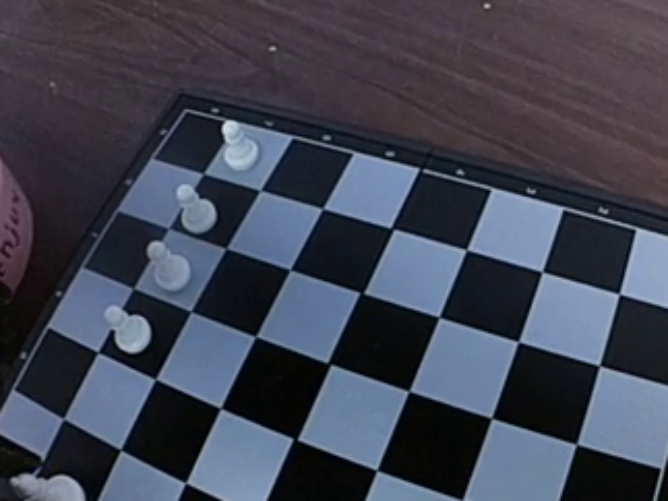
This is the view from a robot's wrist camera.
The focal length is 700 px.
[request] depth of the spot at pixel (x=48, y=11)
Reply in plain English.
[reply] Estimated at 458 mm.
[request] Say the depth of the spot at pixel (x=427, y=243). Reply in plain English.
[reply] It's roughly 284 mm from the lens.
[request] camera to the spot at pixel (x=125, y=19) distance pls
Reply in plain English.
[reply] Estimated at 431 mm.
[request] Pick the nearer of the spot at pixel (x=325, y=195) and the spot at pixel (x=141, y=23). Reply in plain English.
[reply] The spot at pixel (x=325, y=195) is closer.
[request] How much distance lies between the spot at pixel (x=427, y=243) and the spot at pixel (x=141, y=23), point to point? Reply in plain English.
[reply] Best guess: 257 mm.
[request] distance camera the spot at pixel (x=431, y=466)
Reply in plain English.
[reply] 237 mm.
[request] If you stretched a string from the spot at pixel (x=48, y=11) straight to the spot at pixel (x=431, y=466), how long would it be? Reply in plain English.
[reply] About 407 mm apart.
